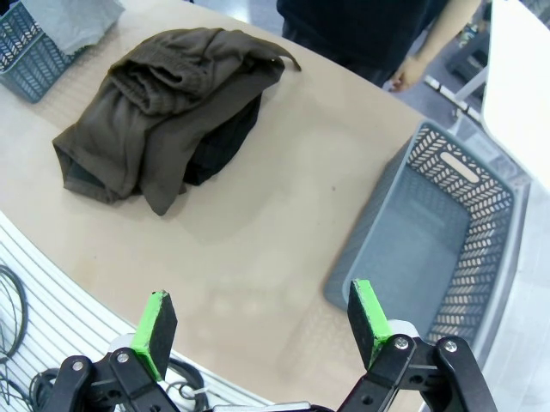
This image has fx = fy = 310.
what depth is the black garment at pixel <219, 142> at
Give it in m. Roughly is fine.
It's about 0.43 m away.

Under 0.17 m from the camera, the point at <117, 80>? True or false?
False.

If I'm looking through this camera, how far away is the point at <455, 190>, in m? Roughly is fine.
It's about 0.50 m away.

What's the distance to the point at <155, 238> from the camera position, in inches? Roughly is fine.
18 in, roughly.

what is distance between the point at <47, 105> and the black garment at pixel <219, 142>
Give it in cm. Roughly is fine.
Roughly 40 cm in a straight line.

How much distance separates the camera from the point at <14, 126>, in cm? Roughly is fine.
Close to 46 cm.

